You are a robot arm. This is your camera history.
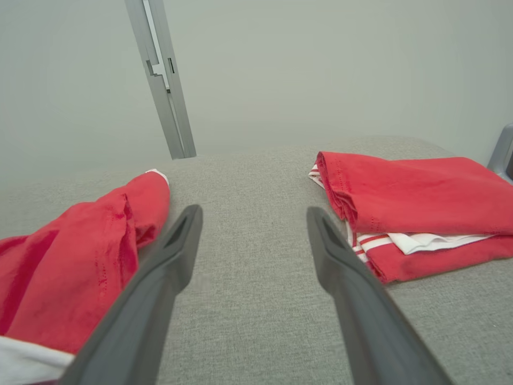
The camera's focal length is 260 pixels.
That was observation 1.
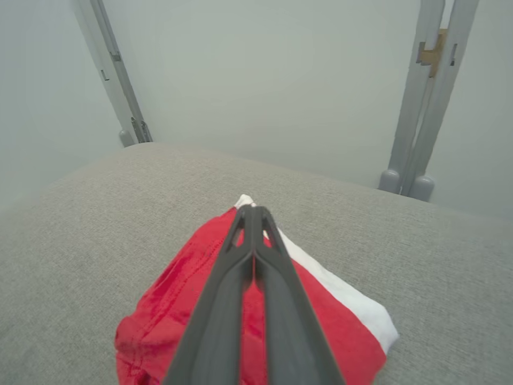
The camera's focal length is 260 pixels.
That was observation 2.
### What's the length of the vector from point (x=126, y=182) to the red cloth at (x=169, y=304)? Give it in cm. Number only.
31.4

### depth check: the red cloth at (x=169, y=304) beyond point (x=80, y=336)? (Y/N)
N

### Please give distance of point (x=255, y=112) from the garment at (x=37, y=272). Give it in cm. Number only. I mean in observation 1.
62.5

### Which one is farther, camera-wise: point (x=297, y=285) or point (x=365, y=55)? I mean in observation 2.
point (x=365, y=55)

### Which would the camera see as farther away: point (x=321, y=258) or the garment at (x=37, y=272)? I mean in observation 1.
garment at (x=37, y=272)

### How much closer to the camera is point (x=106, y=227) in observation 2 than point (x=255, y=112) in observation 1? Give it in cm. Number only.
38.1

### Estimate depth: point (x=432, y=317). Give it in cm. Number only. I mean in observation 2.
21.1

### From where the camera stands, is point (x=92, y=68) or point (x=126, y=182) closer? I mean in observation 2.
point (x=126, y=182)

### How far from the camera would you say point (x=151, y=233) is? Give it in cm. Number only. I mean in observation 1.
25.5

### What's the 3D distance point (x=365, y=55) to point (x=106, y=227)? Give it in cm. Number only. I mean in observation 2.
55.8

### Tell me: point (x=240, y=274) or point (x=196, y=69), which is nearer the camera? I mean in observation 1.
point (x=240, y=274)

